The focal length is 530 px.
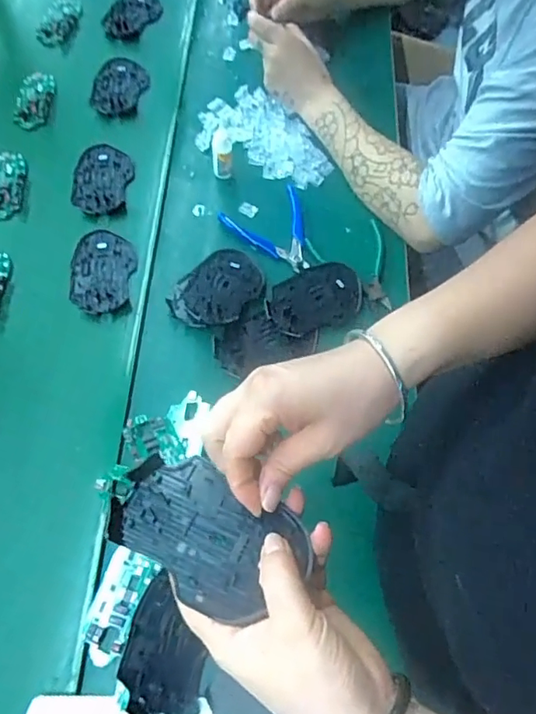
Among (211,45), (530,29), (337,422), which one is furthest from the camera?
(211,45)

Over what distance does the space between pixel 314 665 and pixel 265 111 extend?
26.51 inches

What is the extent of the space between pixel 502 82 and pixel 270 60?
282 mm

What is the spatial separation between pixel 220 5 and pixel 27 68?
307 mm

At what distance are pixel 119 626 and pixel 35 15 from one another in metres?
0.85

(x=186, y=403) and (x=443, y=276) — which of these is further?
(x=443, y=276)

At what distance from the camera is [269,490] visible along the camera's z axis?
0.30 meters

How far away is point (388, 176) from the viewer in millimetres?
618

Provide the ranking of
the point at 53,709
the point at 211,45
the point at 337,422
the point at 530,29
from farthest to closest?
the point at 211,45 > the point at 530,29 > the point at 53,709 > the point at 337,422

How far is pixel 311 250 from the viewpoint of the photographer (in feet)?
2.04

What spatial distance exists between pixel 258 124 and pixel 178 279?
258mm

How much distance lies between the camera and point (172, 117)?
722 mm

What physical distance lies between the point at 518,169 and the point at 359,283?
204mm

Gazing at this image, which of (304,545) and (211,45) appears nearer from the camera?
(304,545)

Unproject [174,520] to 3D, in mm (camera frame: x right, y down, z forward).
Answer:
(-55, 96, 312)

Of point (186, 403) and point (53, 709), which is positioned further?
point (186, 403)

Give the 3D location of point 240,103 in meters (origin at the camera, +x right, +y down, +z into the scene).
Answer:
(-0.038, -0.349, 0.729)

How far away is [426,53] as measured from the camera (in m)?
1.08

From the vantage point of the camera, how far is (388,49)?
80.7cm

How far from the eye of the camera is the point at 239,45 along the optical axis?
776 mm

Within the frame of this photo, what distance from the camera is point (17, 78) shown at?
2.439ft

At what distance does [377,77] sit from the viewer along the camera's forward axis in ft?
2.65

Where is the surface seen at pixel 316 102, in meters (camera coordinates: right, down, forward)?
(0.062, -0.326, 0.678)
